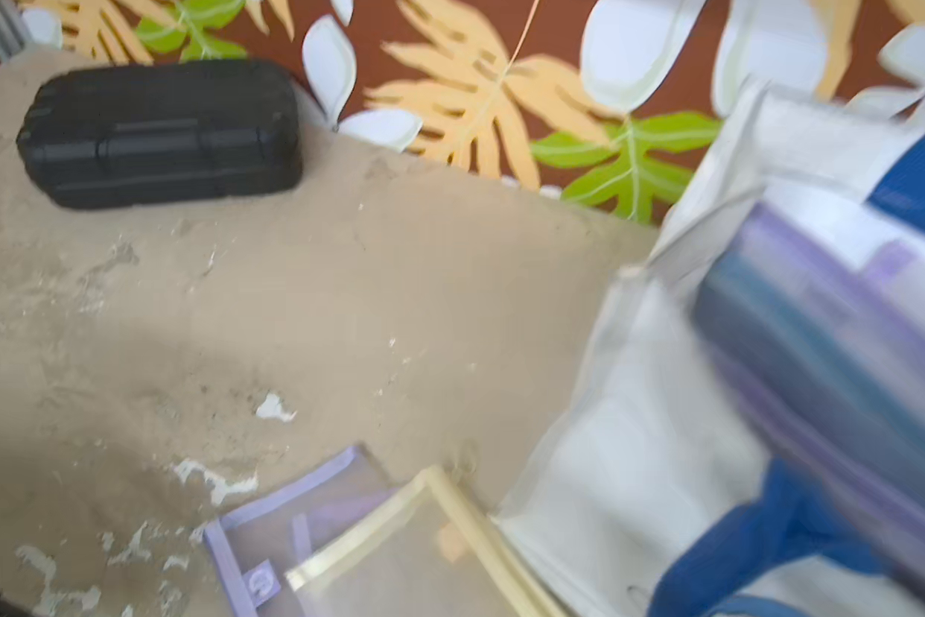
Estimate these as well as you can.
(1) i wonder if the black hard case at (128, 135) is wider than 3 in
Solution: Yes
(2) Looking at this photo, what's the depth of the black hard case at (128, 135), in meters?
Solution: 0.452 m
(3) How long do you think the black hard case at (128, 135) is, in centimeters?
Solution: 24.5 cm
